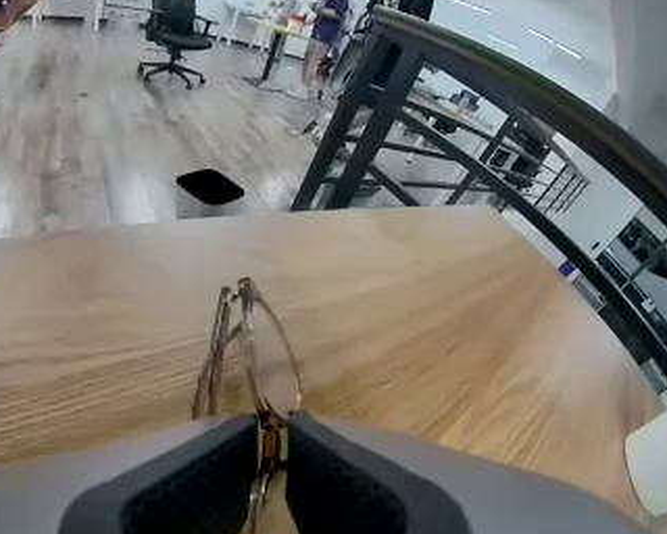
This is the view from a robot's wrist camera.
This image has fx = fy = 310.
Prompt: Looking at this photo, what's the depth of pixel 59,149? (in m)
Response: 1.22 meters

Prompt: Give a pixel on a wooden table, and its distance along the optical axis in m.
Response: 19,338, 0.09 meters

